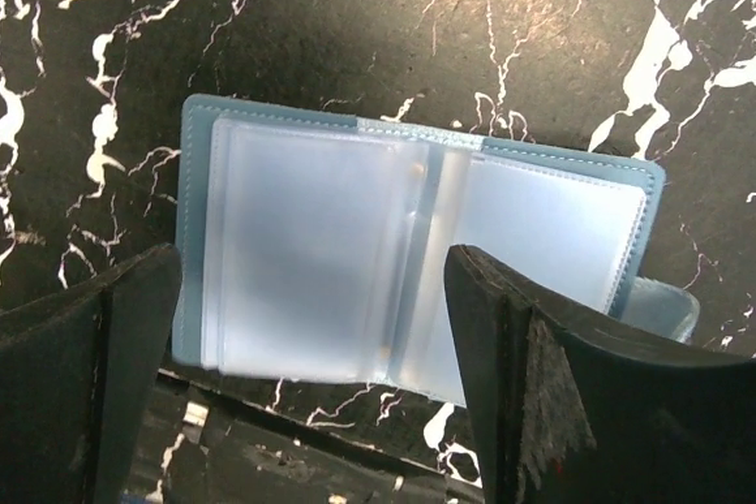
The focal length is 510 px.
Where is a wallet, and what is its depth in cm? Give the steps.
Location: (366, 205)
Edge pixels: (176, 229), (697, 304)
Size in pixels = √((697 - 176)² + (304 - 229)²) = 526 px
Actual size ≈ 19.4 cm
Distance = focal length × actual size / size in pixels = 510 × 19.4 / 526 = 18.8 cm
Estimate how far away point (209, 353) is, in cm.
19.5
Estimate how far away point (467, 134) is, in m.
0.172
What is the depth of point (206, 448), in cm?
22.2
